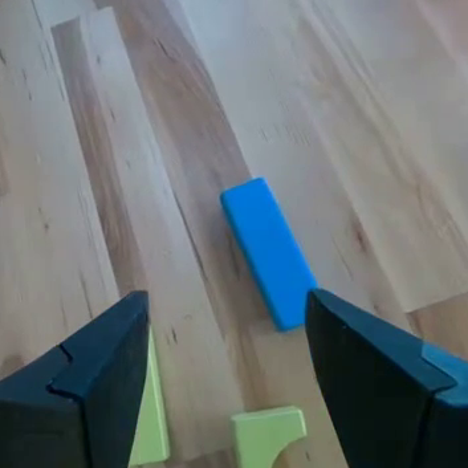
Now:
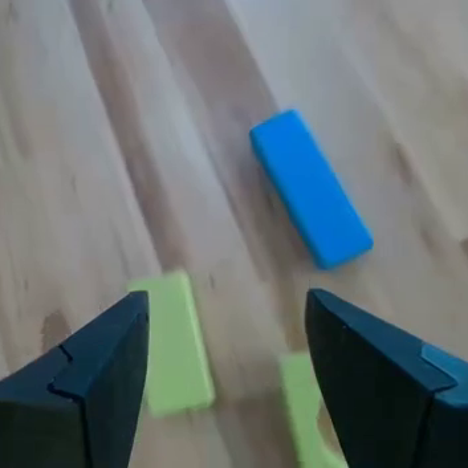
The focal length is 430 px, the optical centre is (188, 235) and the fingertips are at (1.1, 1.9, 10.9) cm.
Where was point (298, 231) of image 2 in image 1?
[260, 293]
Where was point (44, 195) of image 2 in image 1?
[15, 236]
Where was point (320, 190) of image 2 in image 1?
[282, 256]
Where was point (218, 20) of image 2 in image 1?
[199, 88]
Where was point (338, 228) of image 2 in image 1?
[297, 294]
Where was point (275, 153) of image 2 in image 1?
[242, 214]
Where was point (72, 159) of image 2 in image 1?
[46, 203]
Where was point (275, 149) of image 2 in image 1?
[242, 210]
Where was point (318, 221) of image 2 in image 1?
[279, 286]
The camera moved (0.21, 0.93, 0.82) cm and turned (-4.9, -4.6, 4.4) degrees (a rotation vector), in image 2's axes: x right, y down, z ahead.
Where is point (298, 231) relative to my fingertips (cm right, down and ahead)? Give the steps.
Match in image 1: (260, 293)
Lens distortion: small
With the camera's turn undone = (260, 293) rotated by (4.9, 4.6, -4.4) degrees = (298, 250)
Disparity in y = 250 - 231 = 19 px
Pixels from centre = 250 - 235 = 15 px
Depth = (focal length · move down - pixels from centre · move ahead) / disparity = (430 · 0.93 - 15 · 0.82) / 19 = (399.9 - 12.3) / 19 = 387.6 / 19 = 20.4 cm
Right of the camera = (x - centre x) · depth / focal length = (298 - 188) · 20.4 / 430 = 5.2 cm
Down from the camera = (y - centre y) · depth / focal length = (231 - 235) · 20.4 / 430 = -0.2 cm
From the fingertips = (right, down, depth) - fingertips = (5.2, -0.2, 20.4) - (1.1, 1.9, 10.9) = (4.1, -2.1, 9.5) cm
Between the fingers? no
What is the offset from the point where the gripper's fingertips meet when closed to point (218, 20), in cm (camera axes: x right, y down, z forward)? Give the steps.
Match in image 1: (199, 88)
Lens distortion: small
With the camera's turn undone = (199, 88) rotated by (4.9, 4.6, -4.4) degrees = (221, 43)
Disparity in y = 43 - 20 = 23 px
Pixels from centre = 43 - 235 = -192 px
Depth = (focal length · move down - pixels from centre · move ahead) / disparity = (430 · 0.93 - (-192) · 0.82) / 23 = (399.9 - (-157.44)) / 23 = 557.34 / 23 = 24.2 cm
Right of the camera = (x - centre x) · depth / focal length = (218 - 188) · 24.2 / 430 = 1.7 cm
Down from the camera = (y - centre y) · depth / focal length = (20 - 235) · 24.2 / 430 = -12.1 cm
From the fingertips = (right, down, depth) - fingertips = (1.7, -12.1, 24.2) - (1.1, 1.9, 10.9) = (0.6, -14.0, 13.3) cm
Between the fingers? no
